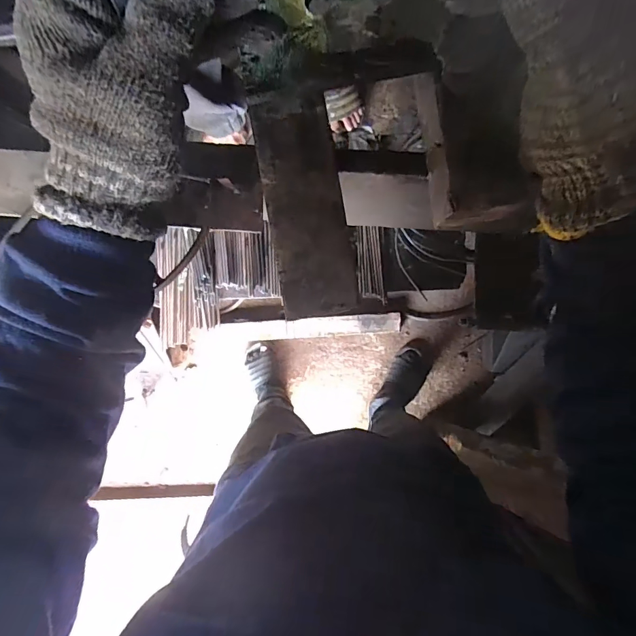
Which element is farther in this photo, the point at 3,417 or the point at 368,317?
the point at 368,317

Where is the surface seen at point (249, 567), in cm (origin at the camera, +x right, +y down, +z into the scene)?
(-4.6, 16.8, 28.1)

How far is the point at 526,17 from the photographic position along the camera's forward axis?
176mm

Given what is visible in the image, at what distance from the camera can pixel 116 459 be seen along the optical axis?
1.264 metres

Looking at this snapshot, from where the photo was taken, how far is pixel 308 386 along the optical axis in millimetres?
1256

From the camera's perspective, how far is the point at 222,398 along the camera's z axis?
133.4 centimetres

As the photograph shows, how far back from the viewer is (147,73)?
0.594 feet

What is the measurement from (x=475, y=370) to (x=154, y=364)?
97.4 centimetres

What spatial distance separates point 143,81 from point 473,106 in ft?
0.574

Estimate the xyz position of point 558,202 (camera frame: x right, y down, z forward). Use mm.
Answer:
(134, -64, 231)

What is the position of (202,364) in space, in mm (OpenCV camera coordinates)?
(-360, 146, 1294)

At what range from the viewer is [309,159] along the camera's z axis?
0.261 metres

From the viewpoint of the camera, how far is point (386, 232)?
838mm

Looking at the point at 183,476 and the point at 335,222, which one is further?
the point at 183,476

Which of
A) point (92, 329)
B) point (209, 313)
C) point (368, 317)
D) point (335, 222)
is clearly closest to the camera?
point (92, 329)

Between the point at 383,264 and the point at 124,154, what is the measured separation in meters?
0.692

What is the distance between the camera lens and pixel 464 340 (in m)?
1.239

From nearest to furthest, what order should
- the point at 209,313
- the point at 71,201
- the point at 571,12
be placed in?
the point at 571,12 → the point at 71,201 → the point at 209,313

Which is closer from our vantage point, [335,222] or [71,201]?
[71,201]

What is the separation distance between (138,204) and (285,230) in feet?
0.281

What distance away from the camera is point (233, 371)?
4.266 ft

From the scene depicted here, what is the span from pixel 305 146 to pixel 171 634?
0.966 ft
